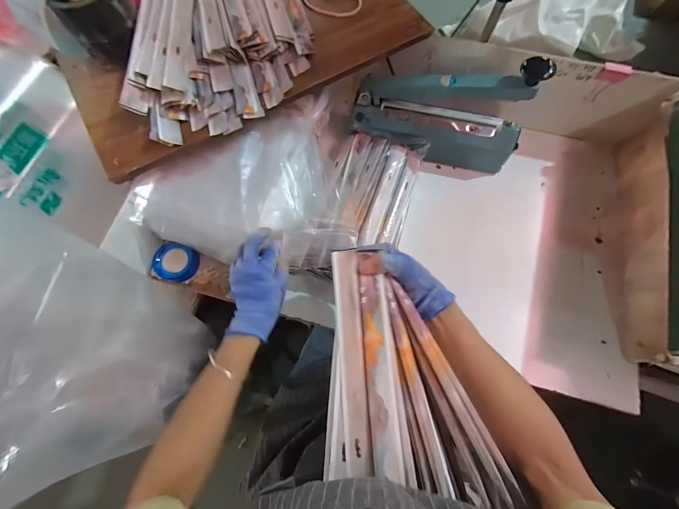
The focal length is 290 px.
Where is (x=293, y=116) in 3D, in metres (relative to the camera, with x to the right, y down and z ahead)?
(-0.079, -0.235, 0.488)

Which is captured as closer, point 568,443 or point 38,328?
point 568,443

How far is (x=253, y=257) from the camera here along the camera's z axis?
0.39 metres

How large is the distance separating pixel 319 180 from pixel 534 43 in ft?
4.20

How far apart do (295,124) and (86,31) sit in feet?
1.02

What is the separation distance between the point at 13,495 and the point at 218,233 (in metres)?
0.33

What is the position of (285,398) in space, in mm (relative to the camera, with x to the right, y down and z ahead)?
(-84, 227, 451)

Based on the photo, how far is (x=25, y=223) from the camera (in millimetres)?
605

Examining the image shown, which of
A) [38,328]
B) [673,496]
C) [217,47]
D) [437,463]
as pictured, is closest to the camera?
[437,463]

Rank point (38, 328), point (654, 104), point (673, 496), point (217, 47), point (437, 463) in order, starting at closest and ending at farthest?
point (437, 463) → point (38, 328) → point (217, 47) → point (654, 104) → point (673, 496)

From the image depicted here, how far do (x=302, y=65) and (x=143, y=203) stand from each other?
32.6cm

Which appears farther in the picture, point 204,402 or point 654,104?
point 654,104

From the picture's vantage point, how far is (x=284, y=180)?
1.436 ft

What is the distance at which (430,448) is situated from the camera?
268 millimetres

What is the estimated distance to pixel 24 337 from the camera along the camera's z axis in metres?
0.29

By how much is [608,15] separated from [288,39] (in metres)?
1.68

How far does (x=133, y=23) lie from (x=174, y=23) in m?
0.06

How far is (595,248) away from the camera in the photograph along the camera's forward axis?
52.4cm

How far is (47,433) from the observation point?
0.30 meters

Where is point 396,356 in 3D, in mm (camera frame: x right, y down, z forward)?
(59, 107, 299)

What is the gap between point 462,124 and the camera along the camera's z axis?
0.52 m

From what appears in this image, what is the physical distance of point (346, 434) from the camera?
11.22 inches

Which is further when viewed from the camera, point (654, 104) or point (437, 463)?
point (654, 104)
